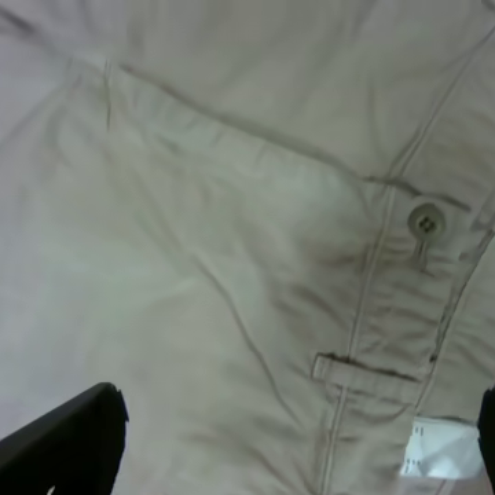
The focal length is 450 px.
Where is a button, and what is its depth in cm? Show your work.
Pixel: (425, 222)
Edge pixels: (414, 210), (440, 236)
Apparent span = √((440 − 414)² + (236 − 210)²) = 37 px
True span ≈ 1.9 cm
Depth = focal length × true span / apparent span = 450 × 1.9 / 37 = 23.1 cm
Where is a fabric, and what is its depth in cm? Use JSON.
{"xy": [165, 245], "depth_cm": 24.8}
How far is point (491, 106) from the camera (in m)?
0.208
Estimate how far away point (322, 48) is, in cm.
21.5
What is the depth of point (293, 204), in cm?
23.2
